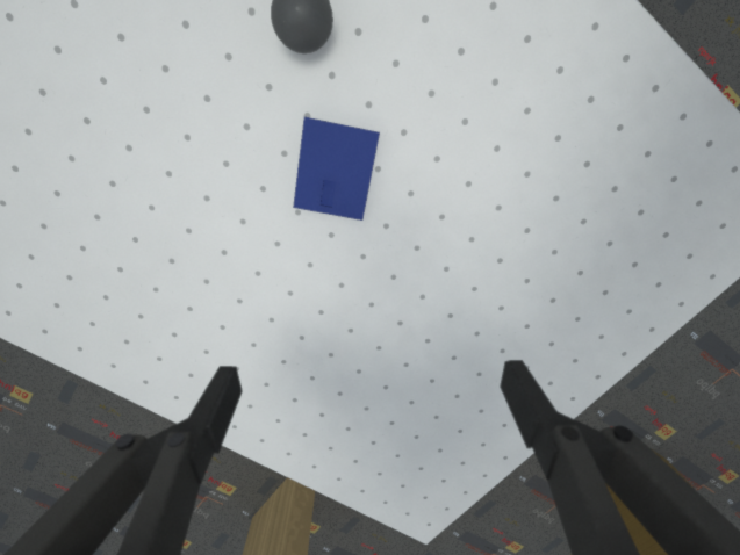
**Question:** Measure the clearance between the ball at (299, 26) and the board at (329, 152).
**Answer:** 1.7 in

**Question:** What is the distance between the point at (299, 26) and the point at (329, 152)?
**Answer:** 3.4 in

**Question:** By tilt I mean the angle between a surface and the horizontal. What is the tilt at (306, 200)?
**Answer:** 0 deg

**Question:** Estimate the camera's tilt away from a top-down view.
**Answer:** 22 deg

